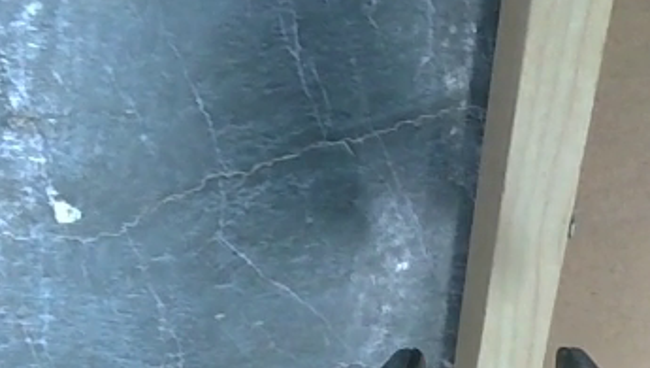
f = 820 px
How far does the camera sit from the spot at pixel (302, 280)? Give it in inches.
6.7 inches from the camera.

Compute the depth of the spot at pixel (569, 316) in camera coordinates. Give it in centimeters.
Roughly 17.4 centimeters.

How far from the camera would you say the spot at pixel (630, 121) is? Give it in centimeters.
15.4 centimeters, roughly.

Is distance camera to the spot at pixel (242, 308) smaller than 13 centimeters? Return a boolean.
false

